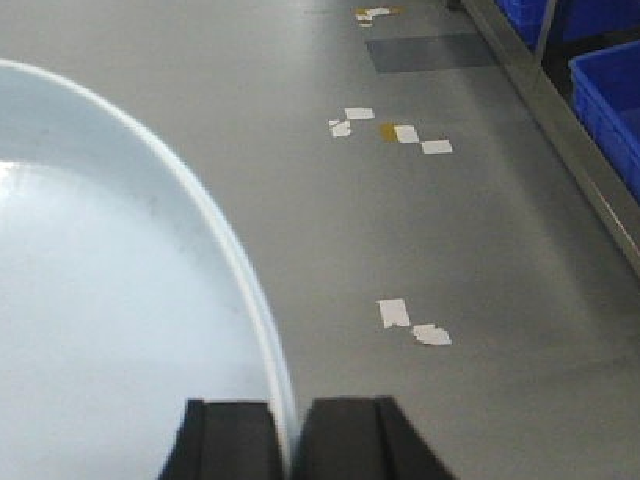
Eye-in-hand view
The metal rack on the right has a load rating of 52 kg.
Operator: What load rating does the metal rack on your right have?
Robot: 52 kg
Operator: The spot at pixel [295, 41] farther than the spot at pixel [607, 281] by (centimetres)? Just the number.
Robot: 57
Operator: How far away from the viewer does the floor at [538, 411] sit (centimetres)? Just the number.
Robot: 128
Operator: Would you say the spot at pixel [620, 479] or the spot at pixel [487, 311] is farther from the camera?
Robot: spot at pixel [487, 311]
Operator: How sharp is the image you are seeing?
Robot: The image is somewhat soft and lacks fine detail.
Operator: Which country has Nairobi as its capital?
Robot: Kenya
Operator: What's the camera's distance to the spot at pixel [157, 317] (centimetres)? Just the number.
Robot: 17
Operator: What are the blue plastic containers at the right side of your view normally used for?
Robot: Storing or carrying items
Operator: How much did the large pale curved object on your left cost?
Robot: Can't tell from the photo
